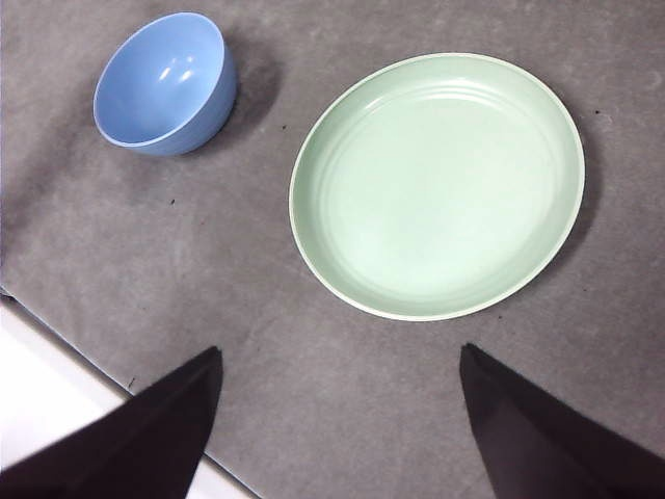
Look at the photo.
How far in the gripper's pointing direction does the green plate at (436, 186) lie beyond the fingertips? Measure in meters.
0.23

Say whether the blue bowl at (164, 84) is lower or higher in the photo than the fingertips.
higher

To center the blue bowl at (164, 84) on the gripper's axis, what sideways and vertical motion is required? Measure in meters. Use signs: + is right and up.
[-0.17, 0.05]

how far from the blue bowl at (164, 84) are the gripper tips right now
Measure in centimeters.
43

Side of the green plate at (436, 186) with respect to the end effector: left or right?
right

